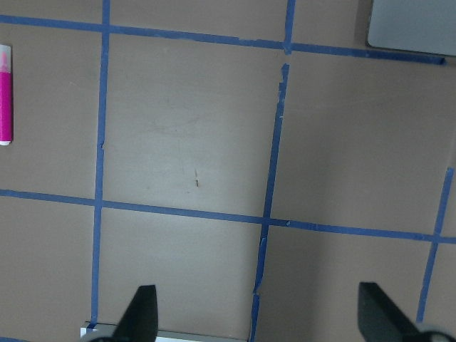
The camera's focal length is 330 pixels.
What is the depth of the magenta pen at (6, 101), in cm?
44.3
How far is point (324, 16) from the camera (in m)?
0.42
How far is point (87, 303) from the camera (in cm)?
50.1
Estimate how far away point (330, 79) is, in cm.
43.7
